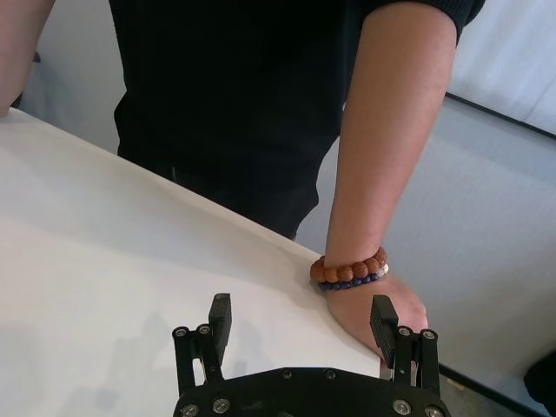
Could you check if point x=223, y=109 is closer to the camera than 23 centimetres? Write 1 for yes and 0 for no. 0
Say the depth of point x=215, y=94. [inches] approximately 15.8 inches
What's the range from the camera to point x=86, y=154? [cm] approximately 42.9 centimetres
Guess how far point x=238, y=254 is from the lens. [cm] approximately 35.3 centimetres
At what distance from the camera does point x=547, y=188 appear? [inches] approximately 42.4 inches
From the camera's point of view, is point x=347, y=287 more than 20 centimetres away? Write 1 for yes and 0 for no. 1
